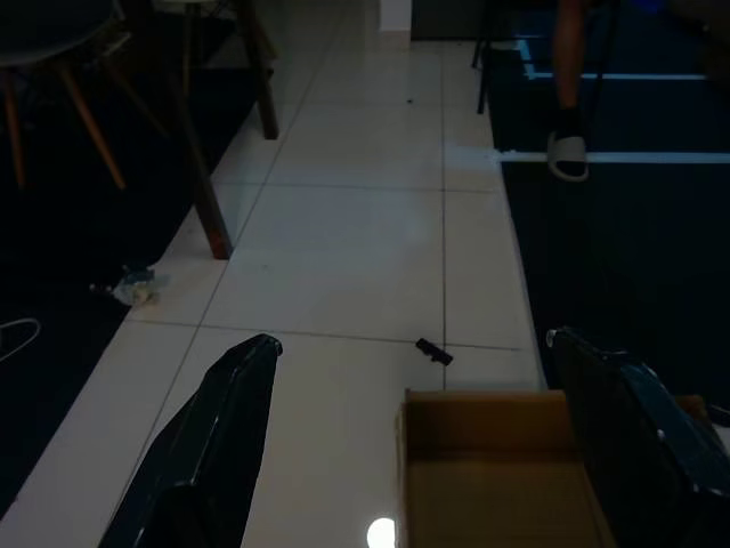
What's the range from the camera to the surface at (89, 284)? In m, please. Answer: 1.037 meters.
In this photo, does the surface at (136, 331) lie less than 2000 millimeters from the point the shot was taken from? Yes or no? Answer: Yes.
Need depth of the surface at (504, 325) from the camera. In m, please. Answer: 0.987 meters.
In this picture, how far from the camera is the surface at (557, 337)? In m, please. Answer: 0.116 meters.
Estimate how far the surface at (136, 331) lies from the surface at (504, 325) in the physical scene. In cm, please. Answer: 79.1 centimeters.
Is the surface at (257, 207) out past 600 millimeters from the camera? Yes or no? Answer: Yes.
